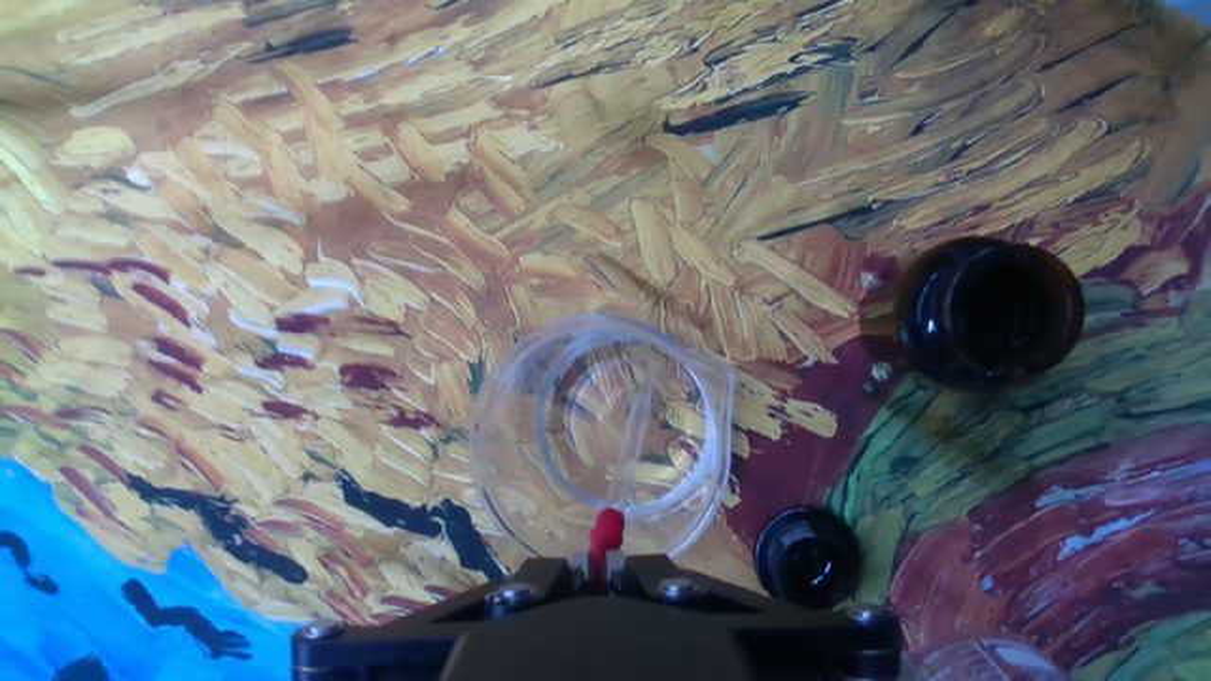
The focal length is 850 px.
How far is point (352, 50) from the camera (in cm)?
39.1
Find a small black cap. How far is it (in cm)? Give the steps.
Position in the image: (808, 551)
Edges: (755, 558), (861, 558)
Apparent span = 861 - 755 = 106 px
Physical span ≈ 4.4 cm
Depth = focal length · physical span / apparent span = 850 · 4.4 / 106 = 35.3 cm
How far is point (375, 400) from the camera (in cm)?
39.0
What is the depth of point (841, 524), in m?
0.364
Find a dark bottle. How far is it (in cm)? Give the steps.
Position in the image: (990, 305)
Edges: (895, 314), (1083, 314)
Apparent span = 1083 - 895 = 188 px
Physical span ≈ 5.9 cm
Depth = focal length · physical span / apparent span = 850 · 5.9 / 188 = 26.7 cm
